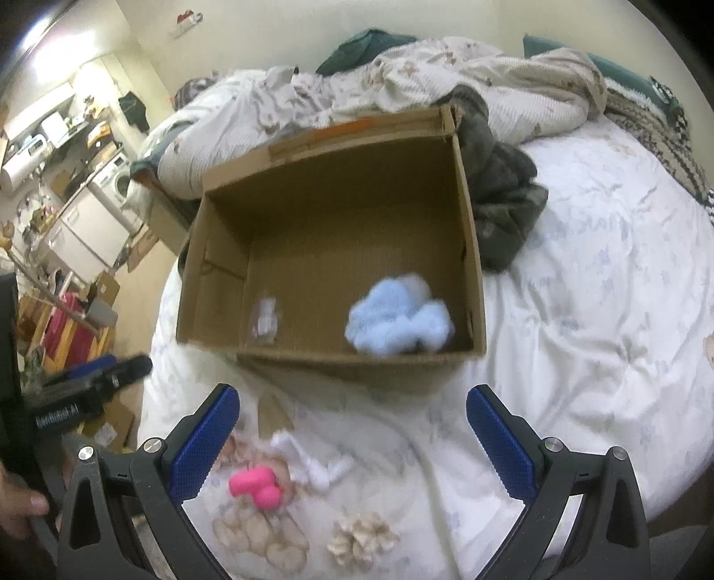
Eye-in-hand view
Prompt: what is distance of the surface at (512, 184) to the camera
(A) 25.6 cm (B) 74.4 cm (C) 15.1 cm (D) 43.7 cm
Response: A

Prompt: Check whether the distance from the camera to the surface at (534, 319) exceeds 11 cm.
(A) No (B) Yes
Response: B

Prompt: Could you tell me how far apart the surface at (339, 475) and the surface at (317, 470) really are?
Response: 2.2 cm

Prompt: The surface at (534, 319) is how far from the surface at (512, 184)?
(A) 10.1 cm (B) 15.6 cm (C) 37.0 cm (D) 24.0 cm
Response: B

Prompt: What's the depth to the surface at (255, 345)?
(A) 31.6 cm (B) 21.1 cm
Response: A

